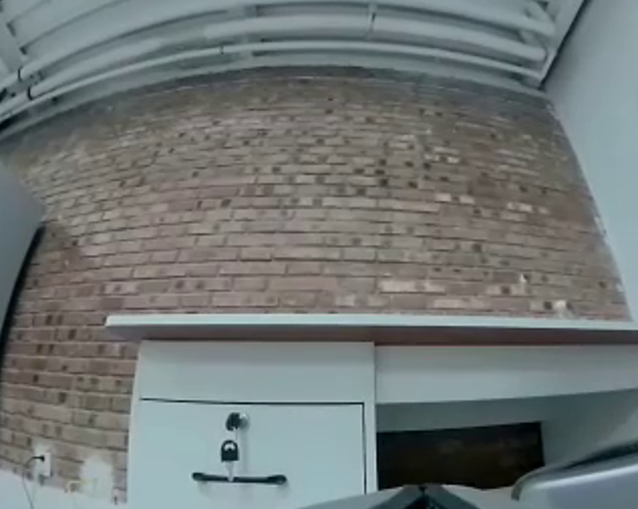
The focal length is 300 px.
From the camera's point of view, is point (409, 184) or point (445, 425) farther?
point (409, 184)

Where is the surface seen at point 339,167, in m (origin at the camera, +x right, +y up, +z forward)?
(0.075, 0.364, 1.329)

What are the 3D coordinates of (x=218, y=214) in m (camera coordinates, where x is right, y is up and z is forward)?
(-0.394, 0.162, 1.272)

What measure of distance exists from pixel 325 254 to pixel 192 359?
74.6 cm

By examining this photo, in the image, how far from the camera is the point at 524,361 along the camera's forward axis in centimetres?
33.8

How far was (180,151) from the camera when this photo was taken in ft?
5.019

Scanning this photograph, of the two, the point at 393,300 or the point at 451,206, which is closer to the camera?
the point at 393,300

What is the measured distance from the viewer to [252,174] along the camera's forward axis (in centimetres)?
136.6

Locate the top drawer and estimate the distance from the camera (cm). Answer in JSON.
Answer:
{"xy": [252, 443], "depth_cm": 32.7}

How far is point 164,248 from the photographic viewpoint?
122.7 cm

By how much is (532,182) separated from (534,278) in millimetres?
550

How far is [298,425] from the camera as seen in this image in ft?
1.085

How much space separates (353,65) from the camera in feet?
6.017

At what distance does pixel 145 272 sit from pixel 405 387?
1.138 m

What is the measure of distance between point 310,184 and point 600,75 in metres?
1.619

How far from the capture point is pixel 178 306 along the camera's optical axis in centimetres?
108.1

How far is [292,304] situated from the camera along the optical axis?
1020 mm

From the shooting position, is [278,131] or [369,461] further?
[278,131]
